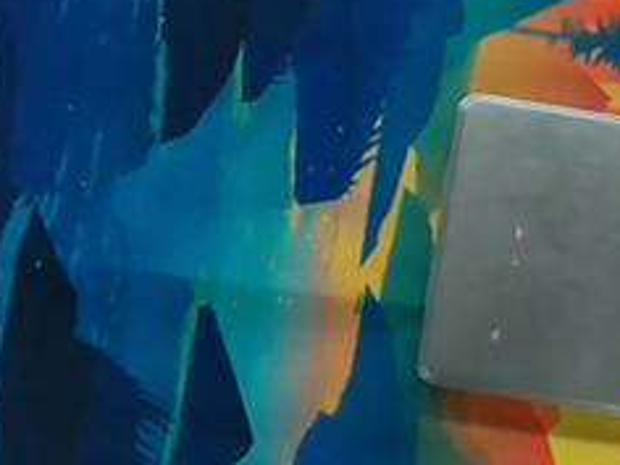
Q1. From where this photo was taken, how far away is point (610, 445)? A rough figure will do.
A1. Approximately 38 cm.

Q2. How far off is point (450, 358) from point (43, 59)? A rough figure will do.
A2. ~17 cm

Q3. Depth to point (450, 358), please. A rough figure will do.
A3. Looks like 39 cm.

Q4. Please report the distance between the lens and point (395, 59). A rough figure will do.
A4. That's 40 cm.

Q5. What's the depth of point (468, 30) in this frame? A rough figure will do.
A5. Its depth is about 40 cm.

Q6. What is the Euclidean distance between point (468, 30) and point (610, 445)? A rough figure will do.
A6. My estimate is 15 cm.

